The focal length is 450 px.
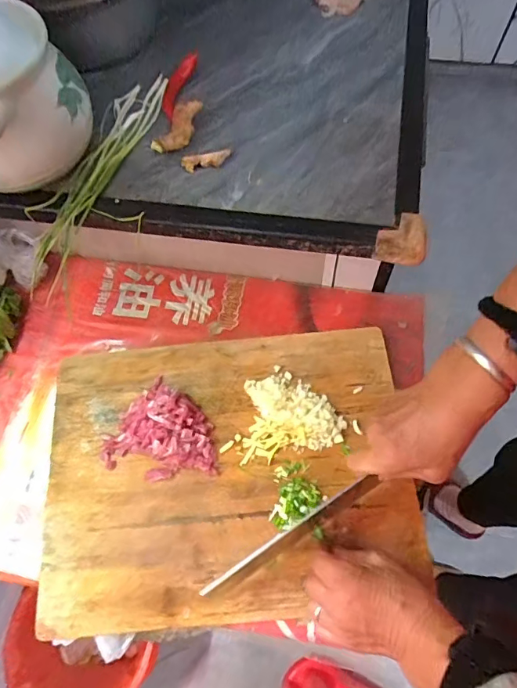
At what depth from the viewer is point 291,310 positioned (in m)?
0.587

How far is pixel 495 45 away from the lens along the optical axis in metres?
1.542

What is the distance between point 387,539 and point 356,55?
0.574 metres

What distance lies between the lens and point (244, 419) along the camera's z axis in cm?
51.0

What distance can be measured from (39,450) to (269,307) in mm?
327

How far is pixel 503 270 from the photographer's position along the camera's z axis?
1897 millimetres

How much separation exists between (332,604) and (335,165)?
435mm

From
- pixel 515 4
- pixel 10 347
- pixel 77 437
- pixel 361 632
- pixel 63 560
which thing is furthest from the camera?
pixel 515 4

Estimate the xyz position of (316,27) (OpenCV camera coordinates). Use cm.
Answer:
(7.6, -41.9, 59.4)

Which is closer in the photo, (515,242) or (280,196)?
(280,196)

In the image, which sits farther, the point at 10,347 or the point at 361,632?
the point at 10,347

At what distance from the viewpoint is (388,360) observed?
54.2 centimetres

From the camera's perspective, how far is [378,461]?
36.9cm

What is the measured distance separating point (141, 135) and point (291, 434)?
388 mm

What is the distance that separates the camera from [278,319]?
1.940 ft

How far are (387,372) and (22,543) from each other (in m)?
0.447

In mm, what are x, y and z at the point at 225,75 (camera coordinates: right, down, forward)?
(-42, -338, 566)

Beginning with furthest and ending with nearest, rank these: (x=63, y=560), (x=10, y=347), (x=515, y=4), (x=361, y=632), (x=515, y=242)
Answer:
(x=515, y=242) → (x=515, y=4) → (x=10, y=347) → (x=63, y=560) → (x=361, y=632)

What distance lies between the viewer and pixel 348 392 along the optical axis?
1.704ft

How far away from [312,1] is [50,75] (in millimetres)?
373

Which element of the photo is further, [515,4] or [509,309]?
[515,4]

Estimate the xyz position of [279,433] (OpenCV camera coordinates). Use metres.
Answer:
(0.023, 0.098, 0.493)

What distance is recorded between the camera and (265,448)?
1.628ft
